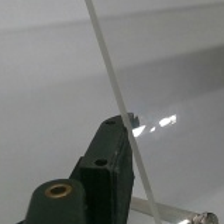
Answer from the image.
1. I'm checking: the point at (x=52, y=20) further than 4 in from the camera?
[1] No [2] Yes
[2] Yes
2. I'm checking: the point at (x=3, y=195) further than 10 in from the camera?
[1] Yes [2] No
[2] No
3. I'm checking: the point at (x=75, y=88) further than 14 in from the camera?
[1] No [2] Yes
[1] No
